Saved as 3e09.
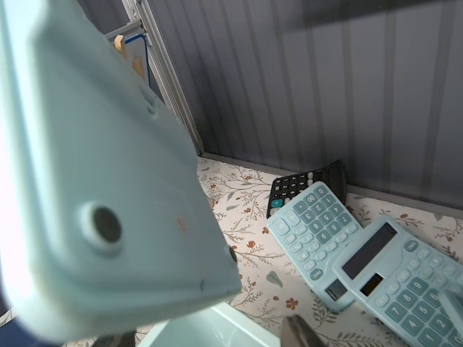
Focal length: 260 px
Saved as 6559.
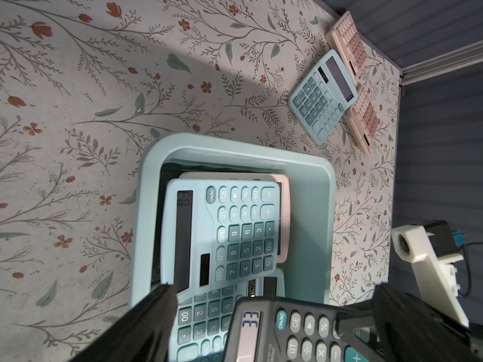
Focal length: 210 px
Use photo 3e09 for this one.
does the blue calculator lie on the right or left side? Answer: right
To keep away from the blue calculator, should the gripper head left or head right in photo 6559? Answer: left
